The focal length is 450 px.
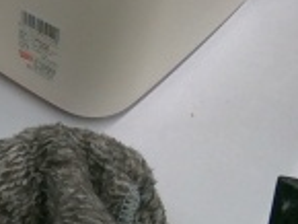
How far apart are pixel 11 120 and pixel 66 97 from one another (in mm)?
37

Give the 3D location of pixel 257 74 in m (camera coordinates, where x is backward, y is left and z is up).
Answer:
(-0.340, -0.071, 0.024)

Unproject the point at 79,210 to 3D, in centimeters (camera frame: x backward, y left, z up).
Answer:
(-13.3, 2.1, -3.0)

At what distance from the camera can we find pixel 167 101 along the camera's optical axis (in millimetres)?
301

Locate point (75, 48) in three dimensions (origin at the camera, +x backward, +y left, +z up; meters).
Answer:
(-0.232, 0.038, 0.033)

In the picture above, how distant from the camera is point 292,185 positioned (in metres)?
0.099

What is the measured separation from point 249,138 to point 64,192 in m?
0.172

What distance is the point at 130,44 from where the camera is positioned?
0.240m

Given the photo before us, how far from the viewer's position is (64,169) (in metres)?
0.159

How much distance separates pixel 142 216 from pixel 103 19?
0.096 meters

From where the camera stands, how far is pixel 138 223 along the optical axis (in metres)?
0.181

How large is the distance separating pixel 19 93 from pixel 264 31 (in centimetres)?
20.1

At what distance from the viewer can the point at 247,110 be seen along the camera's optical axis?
311 millimetres

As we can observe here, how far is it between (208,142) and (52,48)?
11.0cm

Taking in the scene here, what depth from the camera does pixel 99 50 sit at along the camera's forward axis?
0.233 meters

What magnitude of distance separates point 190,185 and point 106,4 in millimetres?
107

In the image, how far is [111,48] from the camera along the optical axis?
0.235 m

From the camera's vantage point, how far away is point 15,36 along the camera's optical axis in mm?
247
